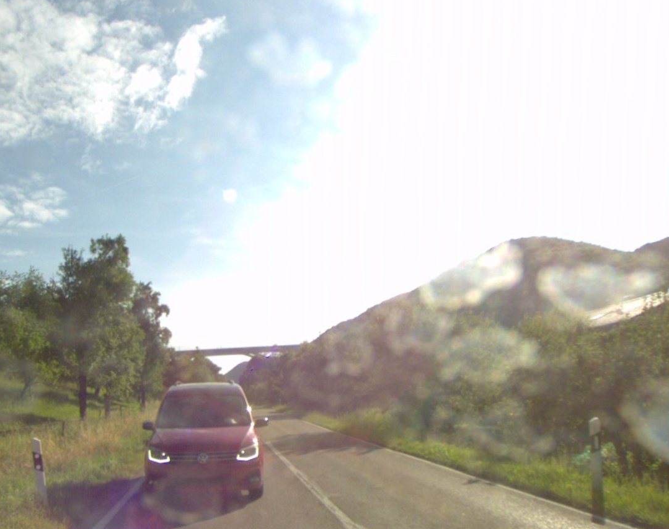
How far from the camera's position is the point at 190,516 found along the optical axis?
707 cm

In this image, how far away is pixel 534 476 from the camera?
30.6 feet

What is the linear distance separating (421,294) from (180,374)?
55980 mm

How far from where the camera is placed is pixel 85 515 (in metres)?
6.70

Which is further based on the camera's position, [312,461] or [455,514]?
[312,461]

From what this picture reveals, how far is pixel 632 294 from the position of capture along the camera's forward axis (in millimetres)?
47664

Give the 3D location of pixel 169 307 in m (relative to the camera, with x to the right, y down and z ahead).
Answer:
(-12.83, 2.96, 42.26)

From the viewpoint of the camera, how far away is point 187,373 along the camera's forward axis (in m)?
72.9

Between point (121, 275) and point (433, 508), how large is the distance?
67.6ft

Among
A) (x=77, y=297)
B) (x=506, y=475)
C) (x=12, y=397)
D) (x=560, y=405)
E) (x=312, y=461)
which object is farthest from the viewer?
(x=12, y=397)

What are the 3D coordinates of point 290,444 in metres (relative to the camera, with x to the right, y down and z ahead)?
(-1.44, 5.58, 17.25)

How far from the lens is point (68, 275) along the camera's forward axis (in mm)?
23710

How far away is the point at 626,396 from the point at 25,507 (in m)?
13.1

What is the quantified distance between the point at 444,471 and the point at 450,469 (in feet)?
0.43

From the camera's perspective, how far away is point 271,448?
1617 centimetres

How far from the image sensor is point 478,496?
28.7ft

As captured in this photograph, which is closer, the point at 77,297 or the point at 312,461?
the point at 312,461

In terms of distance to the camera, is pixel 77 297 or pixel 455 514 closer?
pixel 455 514

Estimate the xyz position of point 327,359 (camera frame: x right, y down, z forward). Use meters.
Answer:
(-0.85, 7.13, 43.72)

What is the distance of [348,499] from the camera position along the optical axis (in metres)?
8.32

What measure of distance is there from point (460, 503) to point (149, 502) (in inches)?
178

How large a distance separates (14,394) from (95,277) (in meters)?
10.4

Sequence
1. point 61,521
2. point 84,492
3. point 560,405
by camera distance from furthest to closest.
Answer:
point 560,405 → point 84,492 → point 61,521
